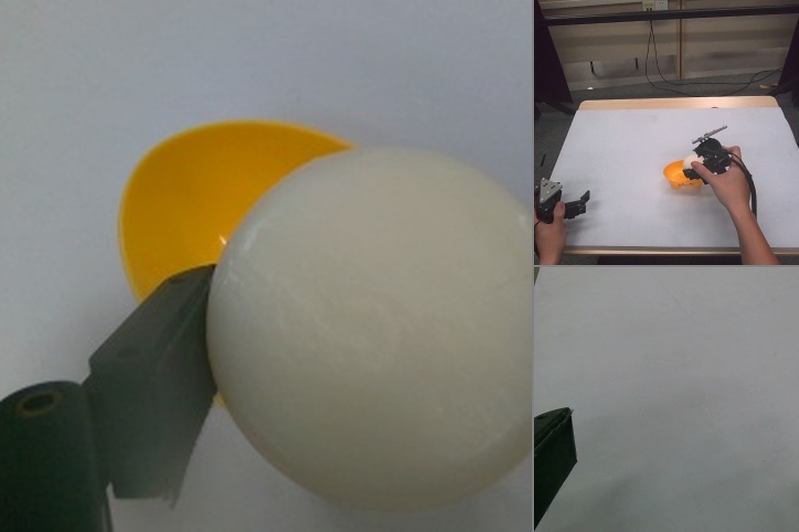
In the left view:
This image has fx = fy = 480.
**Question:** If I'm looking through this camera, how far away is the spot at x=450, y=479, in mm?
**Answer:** About 70 millimetres.

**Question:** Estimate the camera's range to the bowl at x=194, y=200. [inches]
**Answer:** I'd say 6.3 inches.

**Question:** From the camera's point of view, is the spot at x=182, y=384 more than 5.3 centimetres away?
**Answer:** Yes

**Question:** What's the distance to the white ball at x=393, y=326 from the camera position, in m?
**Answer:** About 0.072 metres.

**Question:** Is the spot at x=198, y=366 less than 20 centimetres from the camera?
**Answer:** Yes

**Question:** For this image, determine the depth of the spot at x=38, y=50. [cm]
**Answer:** Looks like 25.2 centimetres.

